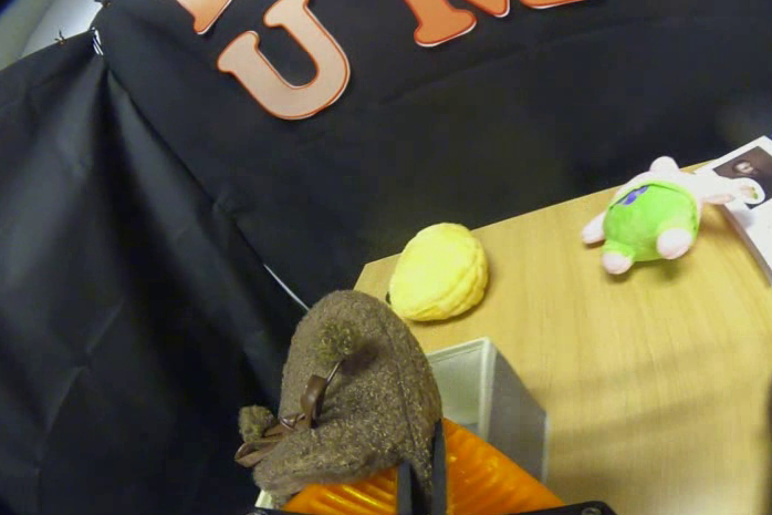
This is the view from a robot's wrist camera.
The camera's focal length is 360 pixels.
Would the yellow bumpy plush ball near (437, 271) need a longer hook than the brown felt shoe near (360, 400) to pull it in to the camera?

yes

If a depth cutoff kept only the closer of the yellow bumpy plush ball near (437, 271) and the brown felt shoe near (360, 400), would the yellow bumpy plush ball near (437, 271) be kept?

no

